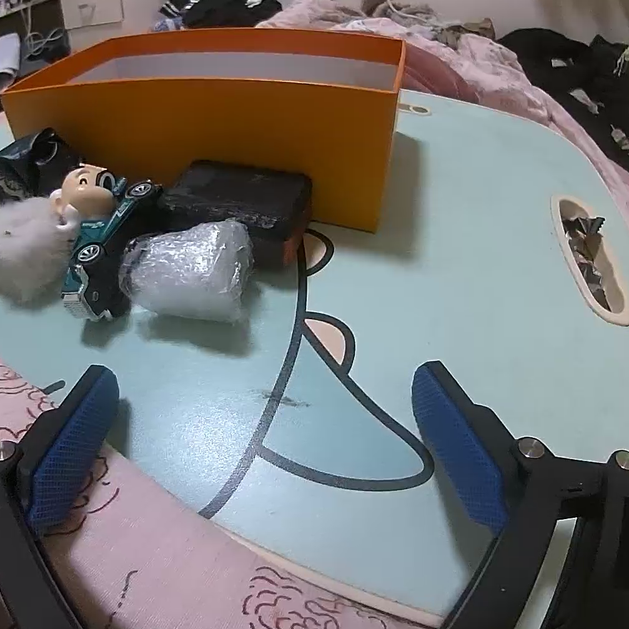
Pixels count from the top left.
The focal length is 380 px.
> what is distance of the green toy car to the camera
15.5 centimetres
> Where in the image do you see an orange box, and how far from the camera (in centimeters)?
(215, 132), 18.8 centimetres
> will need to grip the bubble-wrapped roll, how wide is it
3.8 centimetres
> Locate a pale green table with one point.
(483, 225)
